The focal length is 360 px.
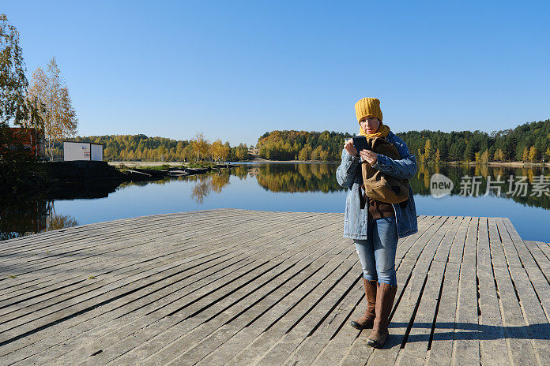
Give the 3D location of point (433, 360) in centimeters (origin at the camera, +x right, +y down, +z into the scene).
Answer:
(97, 109, 218)

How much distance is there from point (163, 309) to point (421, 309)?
2183 millimetres

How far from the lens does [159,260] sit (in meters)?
4.69

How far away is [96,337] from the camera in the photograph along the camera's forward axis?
2658 millimetres

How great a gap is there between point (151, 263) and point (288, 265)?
67.6 inches

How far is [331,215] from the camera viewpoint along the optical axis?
9.32 meters

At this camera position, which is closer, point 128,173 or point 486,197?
point 486,197

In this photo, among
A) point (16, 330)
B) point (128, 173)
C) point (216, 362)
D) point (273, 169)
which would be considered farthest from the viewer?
point (273, 169)

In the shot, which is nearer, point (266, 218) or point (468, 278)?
point (468, 278)

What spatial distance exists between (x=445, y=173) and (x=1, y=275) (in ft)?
187

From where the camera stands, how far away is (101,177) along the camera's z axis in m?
35.0

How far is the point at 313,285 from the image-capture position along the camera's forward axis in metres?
3.62

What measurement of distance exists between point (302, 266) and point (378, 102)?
2.49m

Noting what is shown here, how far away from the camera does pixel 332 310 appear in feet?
9.87

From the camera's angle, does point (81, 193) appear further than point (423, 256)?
Yes

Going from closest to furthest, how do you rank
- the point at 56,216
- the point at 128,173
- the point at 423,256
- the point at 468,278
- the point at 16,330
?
the point at 16,330 < the point at 468,278 < the point at 423,256 < the point at 56,216 < the point at 128,173

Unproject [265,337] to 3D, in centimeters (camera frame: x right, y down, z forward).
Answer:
(-7, 110, 258)

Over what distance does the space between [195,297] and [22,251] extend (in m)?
3.37

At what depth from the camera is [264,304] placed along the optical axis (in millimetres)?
3187

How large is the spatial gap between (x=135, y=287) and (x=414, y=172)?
293 cm

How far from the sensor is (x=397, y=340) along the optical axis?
8.03ft

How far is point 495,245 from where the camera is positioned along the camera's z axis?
5.40 metres

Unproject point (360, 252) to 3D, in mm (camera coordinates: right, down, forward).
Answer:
(595, 480, 2480)
